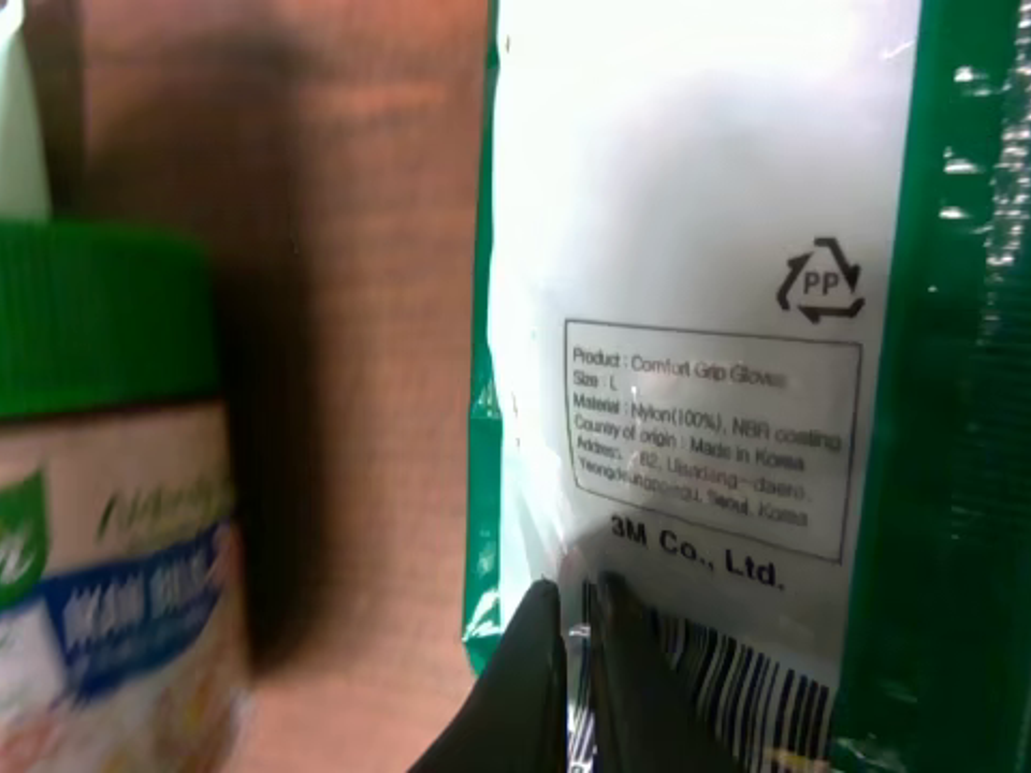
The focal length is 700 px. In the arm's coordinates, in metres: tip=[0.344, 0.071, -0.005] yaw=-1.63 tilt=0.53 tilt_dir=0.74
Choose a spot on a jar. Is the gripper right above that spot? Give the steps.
Jar: pixel (65, 598)
Going straight down, the gripper lands at: (567, 636)
Offset right in the picture ~ -0.049 m
Offset up in the picture ~ 0.010 m
Picture right, in the arm's axes = (cos(yaw), sin(yaw)) = (cos(-1.63), sin(-1.63)) = (-0.059, -0.998)
Picture up, in the arm's axes = (-sin(yaw), cos(yaw)) = (0.998, -0.059)
Move = offset right * picture right + offset up * picture up = -0.049 * (-0.059, -0.998) + 0.010 * (0.998, -0.059) = (0.013, 0.048) m
Goal = tip + move = (0.344, 0.071) + (0.013, 0.048) = (0.357, 0.119) m
Length of the move = sqrt(0.013**2 + 0.048**2) = 0.050 m
Lined up (within 0.02 m)? 0.050 >= 0.02, so no
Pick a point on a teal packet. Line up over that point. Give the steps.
Teal packet: pixel (866, 260)
Going straight down, the gripper lands at: (567, 636)
Offset right in the picture ~ 0.036 m
Offset up in the picture ~ 0.049 m
Picture right, in the arm's axes = (cos(yaw), sin(yaw)) = (cos(-1.63), sin(-1.63)) = (-0.059, -0.998)
Picture up, in the arm's axes = (-sin(yaw), cos(yaw)) = (0.998, -0.059)
Move = offset right * picture right + offset up * picture up = 0.036 * (-0.059, -0.998) + 0.049 * (0.998, -0.059) = (0.047, -0.039) m
Goal = tip + move = (0.344, 0.071) + (0.047, -0.039) = (0.391, 0.032) m
Length of the move = sqrt(0.047**2 + (-0.039)**2) = 0.061 m
Lined up before moving (within 0.02 m)? 0.061 >= 0.02, so no
